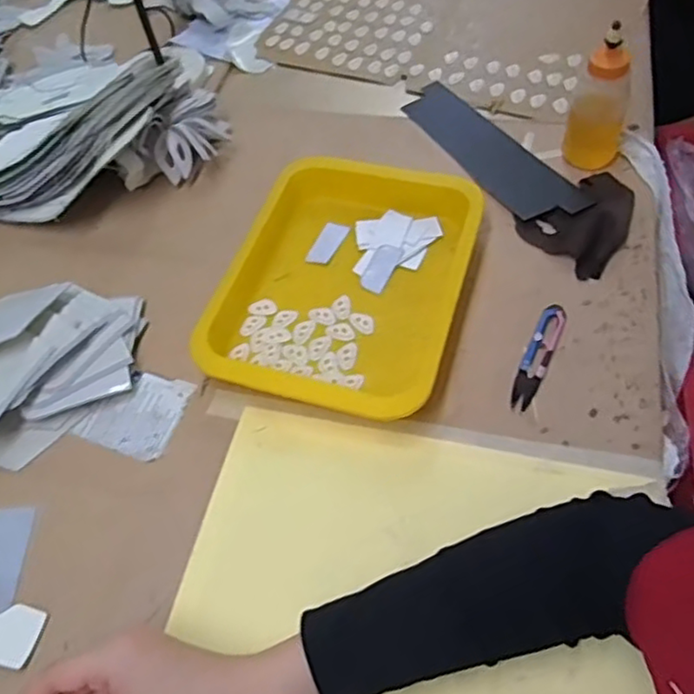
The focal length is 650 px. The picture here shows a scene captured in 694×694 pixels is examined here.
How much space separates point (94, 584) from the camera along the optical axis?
0.464m

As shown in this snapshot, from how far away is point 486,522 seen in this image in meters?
0.461

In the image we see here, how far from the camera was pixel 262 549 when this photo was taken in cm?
45.5

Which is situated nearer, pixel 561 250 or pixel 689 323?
pixel 561 250

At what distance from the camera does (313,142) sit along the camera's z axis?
69.7 centimetres

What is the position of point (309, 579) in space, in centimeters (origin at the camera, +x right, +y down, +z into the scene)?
(-2.6, 15.5, 44.4)

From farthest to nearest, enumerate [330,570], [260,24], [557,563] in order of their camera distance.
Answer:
[260,24]
[330,570]
[557,563]

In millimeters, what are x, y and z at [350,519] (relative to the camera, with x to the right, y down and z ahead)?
(2, 121, 467)

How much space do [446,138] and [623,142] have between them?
17.2 cm

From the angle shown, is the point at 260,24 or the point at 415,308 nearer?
the point at 415,308

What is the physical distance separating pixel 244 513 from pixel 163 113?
42.0cm

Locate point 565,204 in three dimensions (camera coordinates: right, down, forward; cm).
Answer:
(20.1, -13.3, 60.0)

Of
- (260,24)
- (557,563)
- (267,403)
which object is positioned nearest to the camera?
(557,563)

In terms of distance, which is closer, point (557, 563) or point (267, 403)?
point (557, 563)

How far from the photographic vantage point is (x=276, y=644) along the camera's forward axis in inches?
16.41

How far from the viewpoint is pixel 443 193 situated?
1.934 ft

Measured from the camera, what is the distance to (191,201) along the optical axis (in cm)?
66.2

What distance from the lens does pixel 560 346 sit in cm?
53.0

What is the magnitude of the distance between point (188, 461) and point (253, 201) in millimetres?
285

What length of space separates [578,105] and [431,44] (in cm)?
30.6

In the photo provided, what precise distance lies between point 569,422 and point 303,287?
250mm

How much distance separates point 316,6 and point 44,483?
28.13 inches

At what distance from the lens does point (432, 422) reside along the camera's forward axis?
1.661ft
